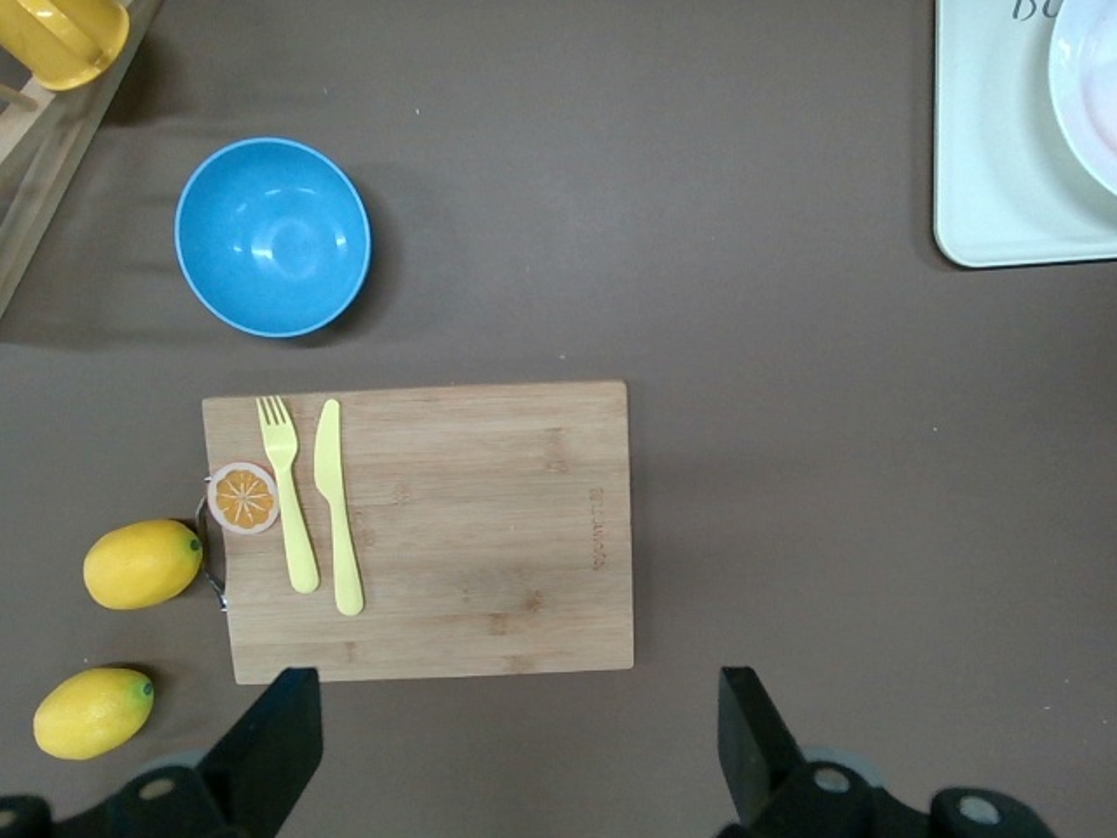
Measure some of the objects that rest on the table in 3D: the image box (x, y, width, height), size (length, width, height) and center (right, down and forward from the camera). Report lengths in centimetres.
yellow lemon: [84, 520, 118, 89]; [7.4, 6.0, 5.6]; [-31.3, 10.7, 52.4] cm
blue bowl: [175, 138, 197, 199]; [13.2, 12.9, 4.9]; [-20.2, -12.9, 49.9] cm
yellow lemon: [33, 667, 121, 92]; [7.2, 6.0, 5.6]; [-36.1, 22.7, 53.8] cm

